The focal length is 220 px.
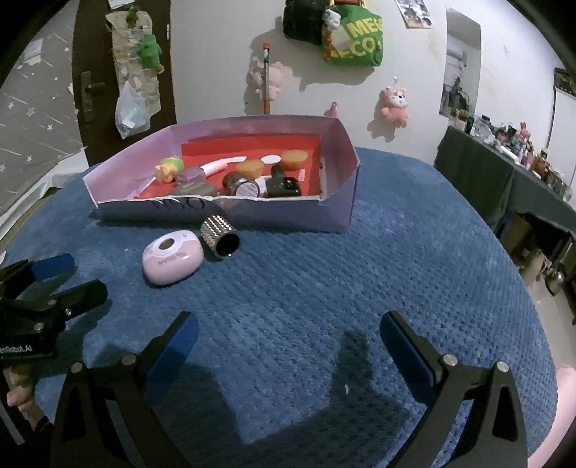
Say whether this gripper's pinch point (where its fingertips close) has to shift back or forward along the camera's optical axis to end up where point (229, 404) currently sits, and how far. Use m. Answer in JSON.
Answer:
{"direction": "back", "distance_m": 0.035}

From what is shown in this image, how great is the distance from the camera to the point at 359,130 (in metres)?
1.171

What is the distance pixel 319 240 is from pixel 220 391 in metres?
0.141

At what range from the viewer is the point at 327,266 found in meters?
0.167

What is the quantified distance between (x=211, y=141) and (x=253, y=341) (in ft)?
1.139

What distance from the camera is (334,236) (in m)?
0.194

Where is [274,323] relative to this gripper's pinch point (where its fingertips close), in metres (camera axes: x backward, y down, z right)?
(-0.003, 0.010, -0.010)

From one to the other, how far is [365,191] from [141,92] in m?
1.279

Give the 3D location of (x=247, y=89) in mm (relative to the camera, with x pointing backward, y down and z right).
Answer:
(-1070, -976, -249)

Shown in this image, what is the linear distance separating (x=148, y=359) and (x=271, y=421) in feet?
0.225

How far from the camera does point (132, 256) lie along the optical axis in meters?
0.174

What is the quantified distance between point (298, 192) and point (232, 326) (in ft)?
0.462

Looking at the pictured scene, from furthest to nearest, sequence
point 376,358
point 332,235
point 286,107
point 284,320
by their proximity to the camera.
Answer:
point 286,107 > point 332,235 > point 284,320 > point 376,358

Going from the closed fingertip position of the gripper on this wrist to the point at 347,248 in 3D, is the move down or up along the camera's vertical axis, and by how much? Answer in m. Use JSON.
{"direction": "up", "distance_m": 0.038}

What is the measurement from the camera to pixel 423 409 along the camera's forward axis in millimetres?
83

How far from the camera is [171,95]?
3.467 ft

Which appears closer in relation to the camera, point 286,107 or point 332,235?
point 332,235

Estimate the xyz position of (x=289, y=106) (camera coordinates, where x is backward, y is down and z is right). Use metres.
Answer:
(-1.127, -0.863, 0.005)

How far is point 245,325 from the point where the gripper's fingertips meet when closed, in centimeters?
3.0

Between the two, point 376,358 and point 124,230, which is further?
point 124,230

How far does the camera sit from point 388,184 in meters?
0.280

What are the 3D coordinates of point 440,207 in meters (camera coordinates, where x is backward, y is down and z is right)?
(-0.243, -0.057, 0.204)

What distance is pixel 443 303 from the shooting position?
0.135 m

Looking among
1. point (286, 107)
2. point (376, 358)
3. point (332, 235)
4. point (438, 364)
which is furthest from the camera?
point (286, 107)

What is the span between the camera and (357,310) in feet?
0.450

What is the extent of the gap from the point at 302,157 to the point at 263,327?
9.17 inches

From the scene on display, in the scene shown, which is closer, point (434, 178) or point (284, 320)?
point (284, 320)
